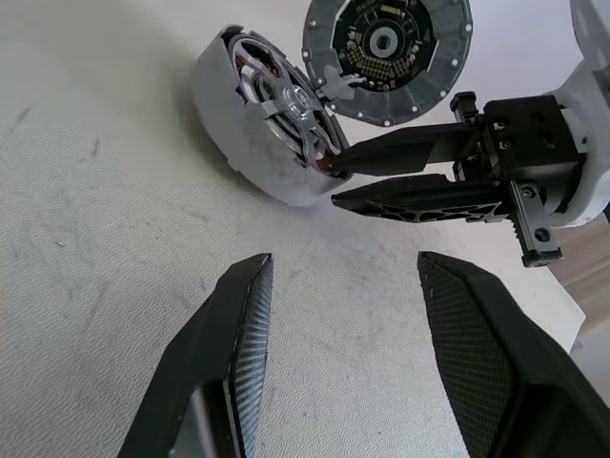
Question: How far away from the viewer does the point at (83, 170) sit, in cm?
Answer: 12.5 cm

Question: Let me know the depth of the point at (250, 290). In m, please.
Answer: 0.081 m

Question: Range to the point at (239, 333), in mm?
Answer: 68 mm

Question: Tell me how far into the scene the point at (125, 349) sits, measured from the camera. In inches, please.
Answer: 3.8 in

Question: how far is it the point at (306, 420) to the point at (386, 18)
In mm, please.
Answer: 176 mm

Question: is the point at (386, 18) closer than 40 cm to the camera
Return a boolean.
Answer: true

